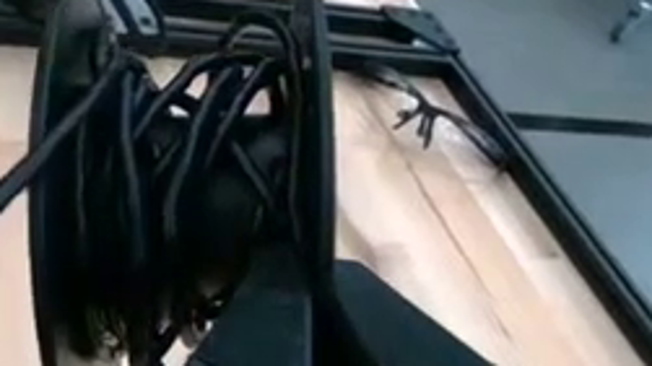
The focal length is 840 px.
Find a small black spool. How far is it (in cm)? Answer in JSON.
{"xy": [253, 203], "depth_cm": 11.8}
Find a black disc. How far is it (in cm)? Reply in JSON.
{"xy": [81, 364], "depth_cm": 11.6}
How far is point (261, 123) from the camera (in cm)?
12.2
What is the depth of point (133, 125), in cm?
12.1
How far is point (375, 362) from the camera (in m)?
0.076
